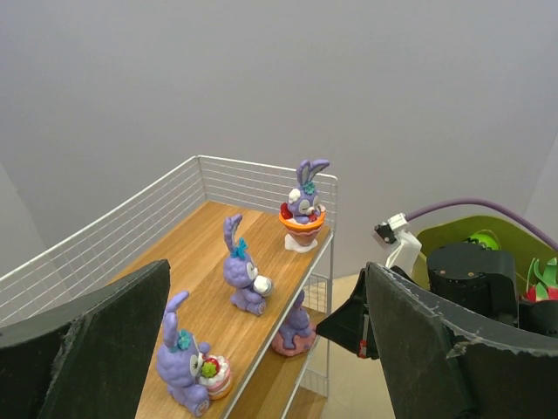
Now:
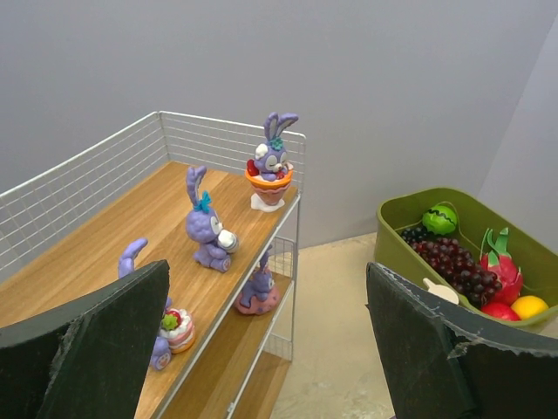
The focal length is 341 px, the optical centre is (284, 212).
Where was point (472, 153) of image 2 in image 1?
[512, 178]
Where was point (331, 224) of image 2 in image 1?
[365, 254]
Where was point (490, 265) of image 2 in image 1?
[538, 299]
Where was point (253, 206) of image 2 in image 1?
[287, 247]
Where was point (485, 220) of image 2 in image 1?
[530, 249]
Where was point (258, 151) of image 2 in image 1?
[291, 196]
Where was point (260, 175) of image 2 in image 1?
[293, 218]
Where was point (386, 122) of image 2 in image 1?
[419, 152]
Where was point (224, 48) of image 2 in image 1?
[257, 90]
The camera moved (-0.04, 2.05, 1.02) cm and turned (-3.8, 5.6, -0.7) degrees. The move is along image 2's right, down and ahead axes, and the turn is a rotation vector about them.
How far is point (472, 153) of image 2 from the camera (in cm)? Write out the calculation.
Same point in image 1: (512, 178)
Lens distortion: small
With the camera's turn undone = (512, 178) rotated by (3.8, -5.6, 0.7) degrees = (469, 160)
Disparity in y = 160 - 153 = 7 px, too small to triangulate
Depth: about 93.1 cm
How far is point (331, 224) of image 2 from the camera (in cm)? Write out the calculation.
Same point in image 1: (365, 254)
Lens distortion: small
With the camera's turn undone = (365, 254) rotated by (3.8, -5.6, 0.7) degrees = (330, 231)
Disparity in y = 231 - 224 = 7 px, too small to triangulate
Depth: about 91.7 cm
